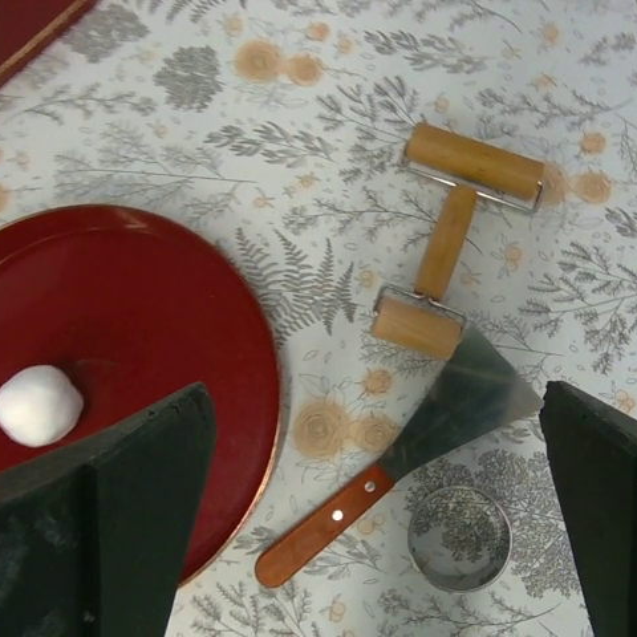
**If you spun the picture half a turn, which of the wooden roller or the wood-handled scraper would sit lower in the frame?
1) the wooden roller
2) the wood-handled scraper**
1

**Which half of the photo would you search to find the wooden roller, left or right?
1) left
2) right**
2

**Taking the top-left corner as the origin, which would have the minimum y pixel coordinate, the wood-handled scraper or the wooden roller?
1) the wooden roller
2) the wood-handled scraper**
1

